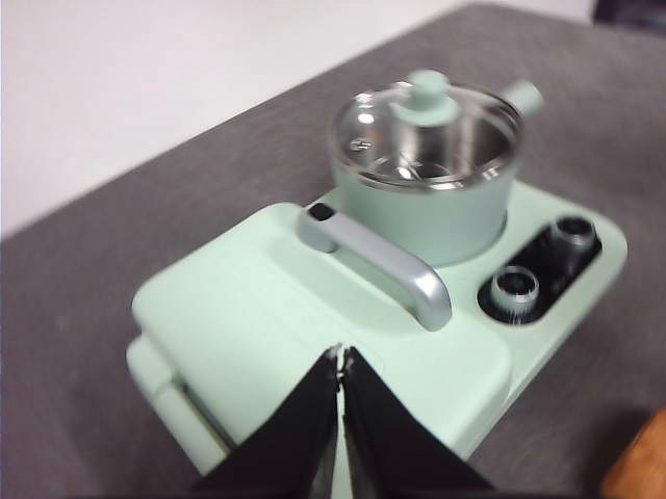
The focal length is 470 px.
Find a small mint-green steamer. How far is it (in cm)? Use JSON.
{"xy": [427, 199], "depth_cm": 34.7}
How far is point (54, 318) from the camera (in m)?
0.48
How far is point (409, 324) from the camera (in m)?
0.32
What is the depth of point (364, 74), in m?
0.80
